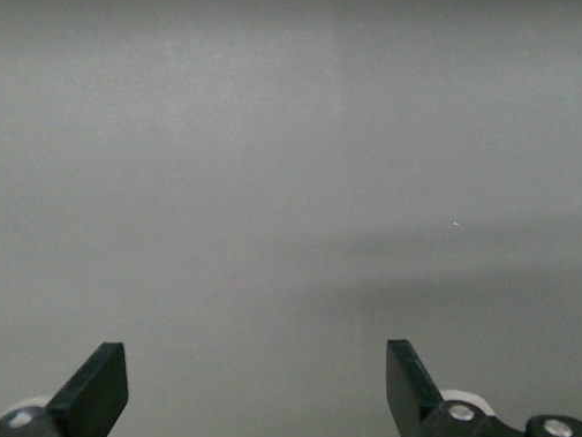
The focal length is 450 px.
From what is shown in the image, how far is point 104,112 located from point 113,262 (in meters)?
0.198

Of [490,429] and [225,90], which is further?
[225,90]

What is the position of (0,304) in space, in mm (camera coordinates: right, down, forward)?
(-400, 119, 610)

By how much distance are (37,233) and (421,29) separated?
0.564 metres

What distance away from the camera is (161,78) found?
0.556 metres

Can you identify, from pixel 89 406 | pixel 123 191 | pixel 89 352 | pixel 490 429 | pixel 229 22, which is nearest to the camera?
pixel 490 429

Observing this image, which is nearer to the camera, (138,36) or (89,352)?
(138,36)

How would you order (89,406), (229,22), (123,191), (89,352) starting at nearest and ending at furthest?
(89,406) → (229,22) → (123,191) → (89,352)

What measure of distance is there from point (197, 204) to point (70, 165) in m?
0.174

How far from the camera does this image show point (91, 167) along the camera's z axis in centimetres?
57.7

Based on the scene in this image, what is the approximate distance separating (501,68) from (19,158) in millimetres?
631

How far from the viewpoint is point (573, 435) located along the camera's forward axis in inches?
3.77

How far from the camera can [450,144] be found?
22.37 inches

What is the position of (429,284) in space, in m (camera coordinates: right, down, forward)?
(0.184, 0.087, 0.600)

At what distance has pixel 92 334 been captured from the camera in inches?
24.27

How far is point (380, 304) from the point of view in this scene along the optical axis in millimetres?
606

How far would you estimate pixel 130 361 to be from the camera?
62.3 centimetres

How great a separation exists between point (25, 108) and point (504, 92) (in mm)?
611

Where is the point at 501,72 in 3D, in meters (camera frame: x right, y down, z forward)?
(0.264, -0.183, 0.552)

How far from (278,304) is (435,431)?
1.680 feet

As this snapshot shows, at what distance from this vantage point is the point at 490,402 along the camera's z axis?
2.065 feet

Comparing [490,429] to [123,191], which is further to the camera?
[123,191]

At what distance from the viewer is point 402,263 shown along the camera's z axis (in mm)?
596
